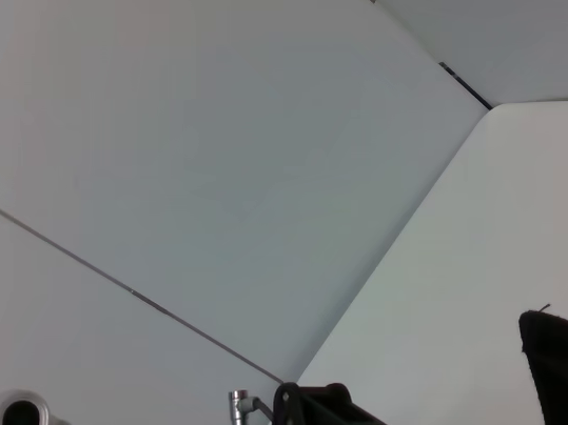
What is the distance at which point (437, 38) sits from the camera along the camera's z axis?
70.2 centimetres

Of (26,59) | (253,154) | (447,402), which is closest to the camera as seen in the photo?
(447,402)

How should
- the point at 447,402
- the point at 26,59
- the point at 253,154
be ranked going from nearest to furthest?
the point at 447,402 → the point at 26,59 → the point at 253,154

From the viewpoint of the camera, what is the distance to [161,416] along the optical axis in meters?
0.692

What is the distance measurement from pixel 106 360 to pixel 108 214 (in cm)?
15.3

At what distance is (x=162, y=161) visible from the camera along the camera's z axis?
655mm

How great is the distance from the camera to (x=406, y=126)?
74.4cm

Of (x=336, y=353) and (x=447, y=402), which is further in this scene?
(x=336, y=353)

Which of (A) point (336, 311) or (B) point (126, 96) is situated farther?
(A) point (336, 311)

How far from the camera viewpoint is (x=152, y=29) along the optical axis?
2.078 feet

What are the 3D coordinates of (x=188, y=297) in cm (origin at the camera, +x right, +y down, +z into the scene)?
(-10.3, 9.1, 68.5)

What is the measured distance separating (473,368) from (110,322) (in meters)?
0.361

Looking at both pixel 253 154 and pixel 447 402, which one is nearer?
pixel 447 402

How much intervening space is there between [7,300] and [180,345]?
0.178 meters

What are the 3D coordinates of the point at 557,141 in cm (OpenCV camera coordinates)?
(26.4, -6.9, 61.9)

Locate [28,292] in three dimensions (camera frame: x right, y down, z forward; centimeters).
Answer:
(-24.9, 7.9, 63.0)

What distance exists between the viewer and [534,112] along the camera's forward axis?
26.91 inches

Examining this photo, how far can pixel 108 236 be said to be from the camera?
25.48 inches

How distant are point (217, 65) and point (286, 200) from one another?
0.162 m

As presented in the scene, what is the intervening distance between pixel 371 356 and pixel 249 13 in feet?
1.228

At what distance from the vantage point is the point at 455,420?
1.660 feet

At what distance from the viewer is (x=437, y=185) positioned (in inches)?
29.76

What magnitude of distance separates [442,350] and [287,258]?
216mm
